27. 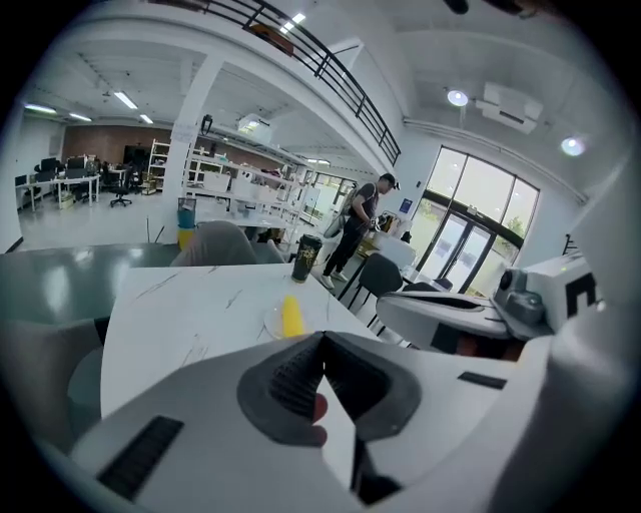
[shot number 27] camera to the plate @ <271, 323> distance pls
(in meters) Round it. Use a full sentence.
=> The plate @ <271, 323> has a depth from the camera of 0.4 m.
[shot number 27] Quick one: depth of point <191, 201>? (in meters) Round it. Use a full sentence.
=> From where the picture was taken, point <191, 201> is about 1.4 m away.
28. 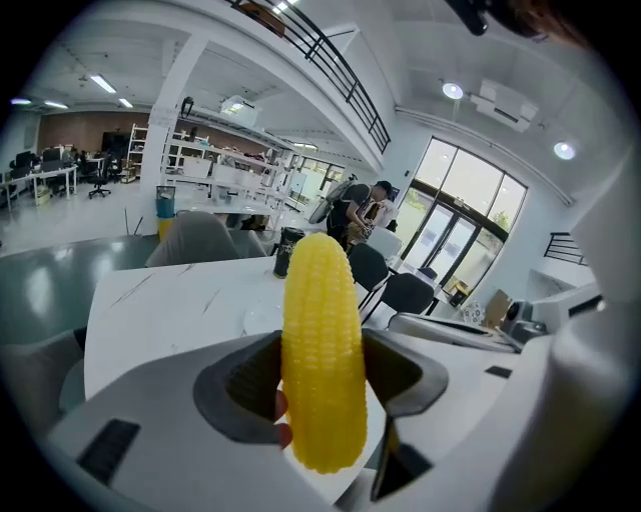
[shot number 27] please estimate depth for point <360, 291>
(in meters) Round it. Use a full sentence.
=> The picture puts point <360, 291> at a depth of 2.4 m.
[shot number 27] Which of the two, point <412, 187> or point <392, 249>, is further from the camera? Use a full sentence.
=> Measured from the camera, the farther of point <412, 187> and point <392, 249> is point <412, 187>.
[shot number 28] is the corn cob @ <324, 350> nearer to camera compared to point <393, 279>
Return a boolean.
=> true
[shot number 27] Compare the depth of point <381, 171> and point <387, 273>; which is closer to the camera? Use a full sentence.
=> Comparing point <381, 171> with point <387, 273>, the nearer to the camera is point <387, 273>.
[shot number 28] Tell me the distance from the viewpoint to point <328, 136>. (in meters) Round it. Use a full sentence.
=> The picture puts point <328, 136> at a depth of 3.4 m.
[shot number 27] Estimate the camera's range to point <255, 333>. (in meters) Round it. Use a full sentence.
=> The depth of point <255, 333> is 0.3 m.
